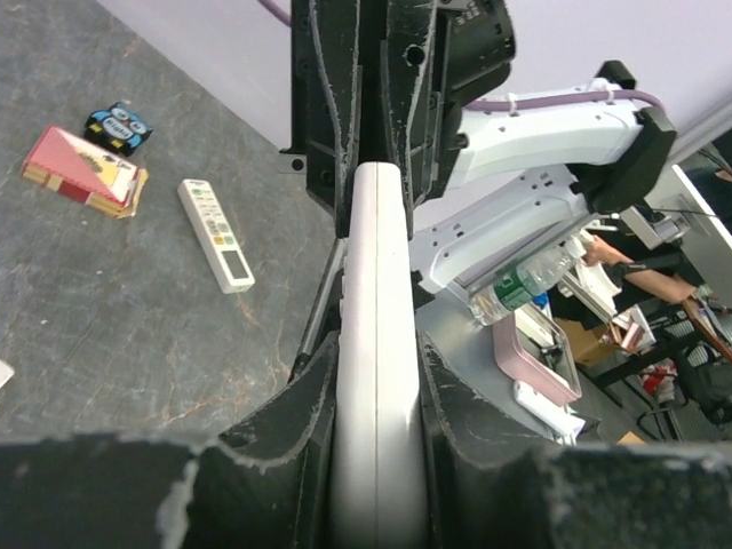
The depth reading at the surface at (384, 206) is 144 millimeters.
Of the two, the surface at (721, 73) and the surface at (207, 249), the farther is the surface at (721, 73).
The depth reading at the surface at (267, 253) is 642 millimeters.
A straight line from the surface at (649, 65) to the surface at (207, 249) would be 662 millimeters long.
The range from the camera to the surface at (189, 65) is 755 millimeters.
